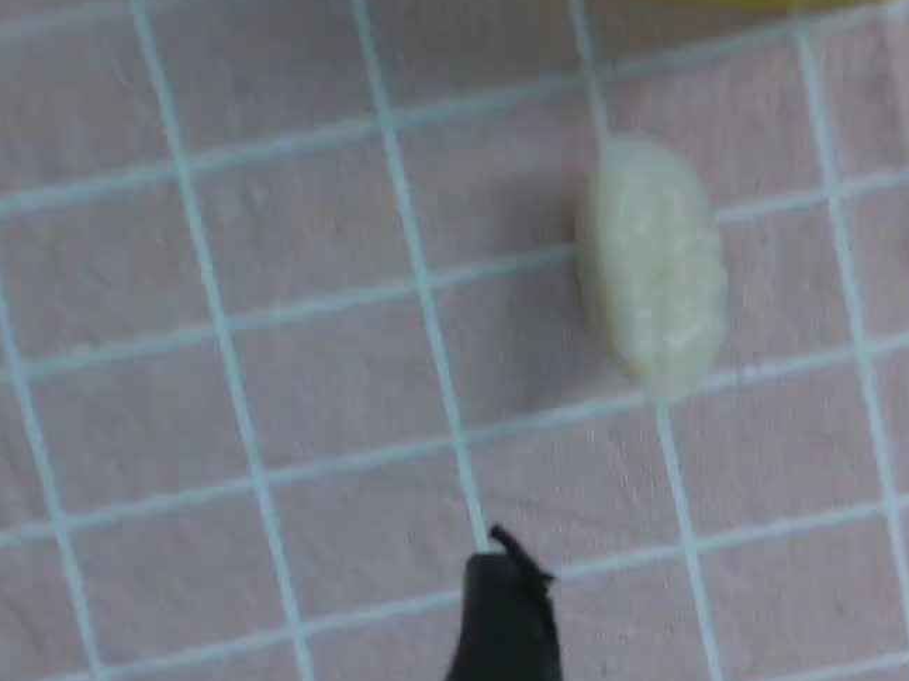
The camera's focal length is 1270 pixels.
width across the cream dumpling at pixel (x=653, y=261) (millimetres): 33
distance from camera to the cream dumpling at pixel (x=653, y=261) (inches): 11.4
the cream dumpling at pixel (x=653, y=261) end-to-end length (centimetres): 6.3
